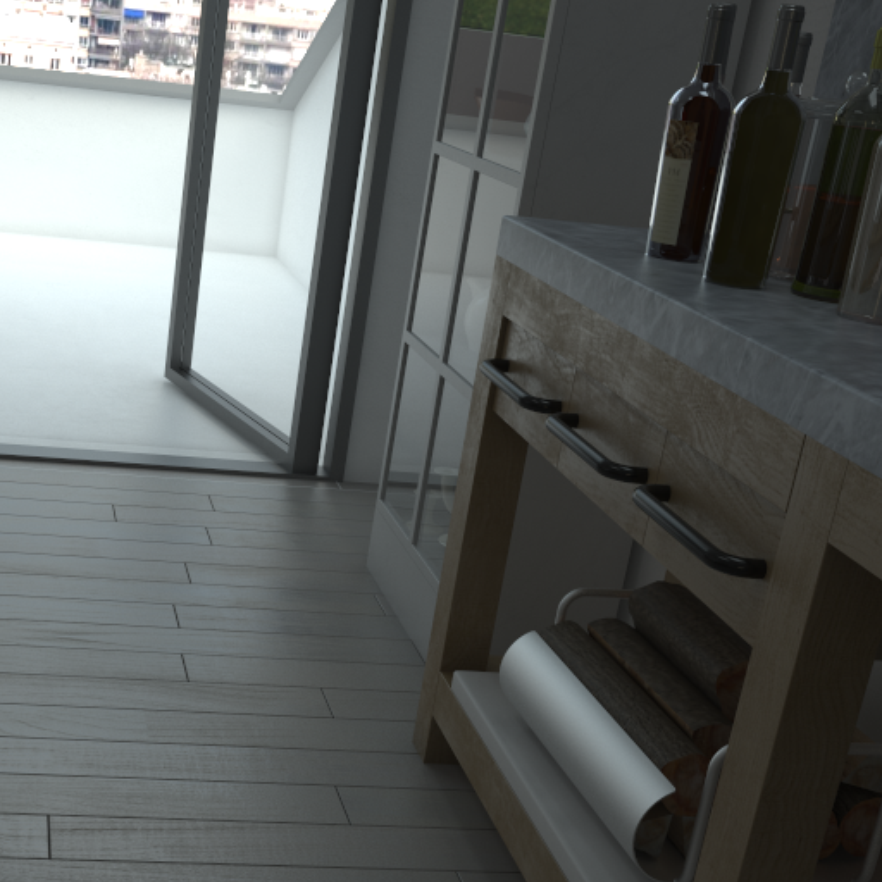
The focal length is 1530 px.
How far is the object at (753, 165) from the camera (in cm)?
196.9
